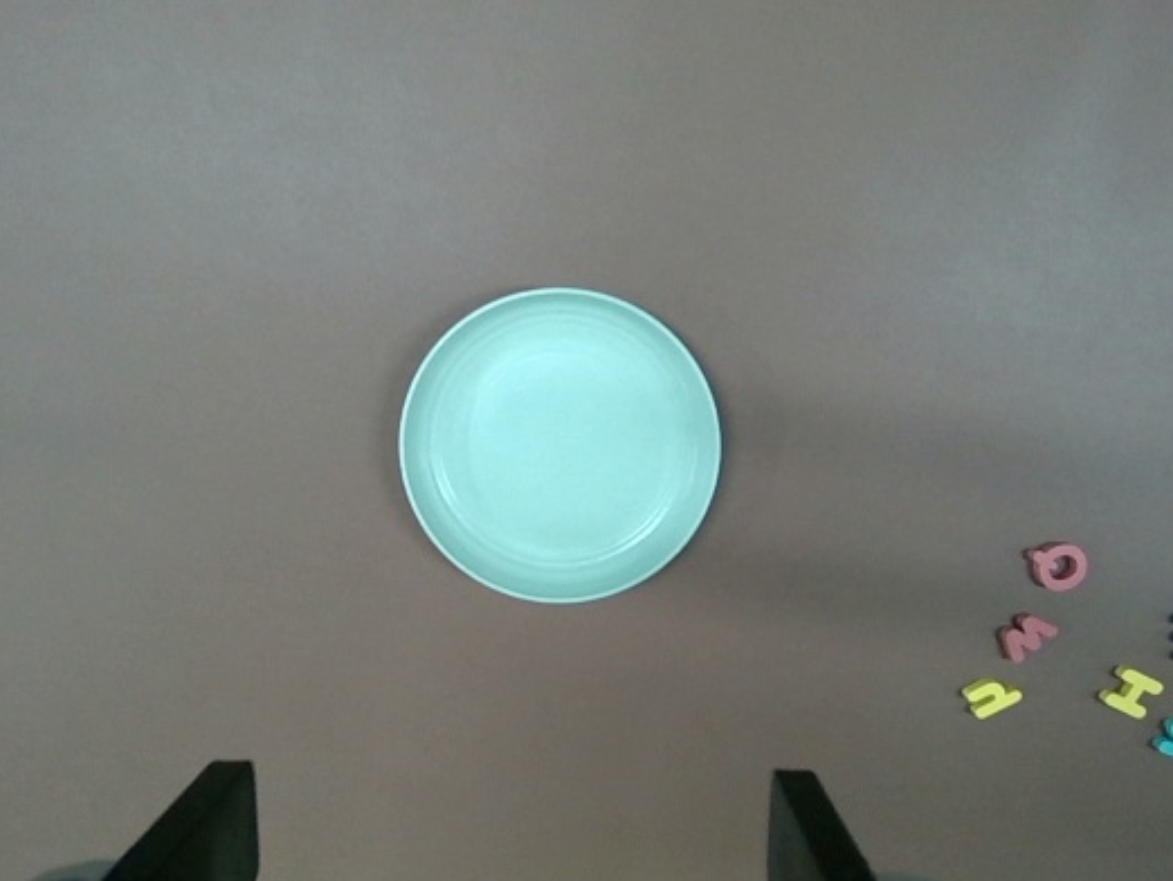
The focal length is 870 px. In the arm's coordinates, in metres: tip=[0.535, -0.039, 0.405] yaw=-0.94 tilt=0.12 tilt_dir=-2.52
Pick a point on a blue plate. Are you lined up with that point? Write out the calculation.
Blue plate: pixel (560, 448)
Where the gripper would land: (555, 449)
Error right in the image ≈ 0.004 m
Error up in the image ≈ 0.001 m
Image right, in the arm's axes = (cos(yaw), sin(yaw)) = (cos(-0.94), sin(-0.94)) = (0.590, -0.808)
Image up, in the arm's axes = (-sin(yaw), cos(yaw)) = (0.808, 0.590)
Move = error right × image right + error up × image up = 0.004 × (0.590, -0.808) + 0.001 × (0.808, 0.590) = (0.003, -0.003) m
Target = tip + move = (0.535, -0.039) + (0.003, -0.003) = (0.538, -0.042) m
Length of the move = √(0.003² + (-0.003)²) = 0.004 m
Lined up (within 0.02 m)? 0.004 < 0.02, so yes
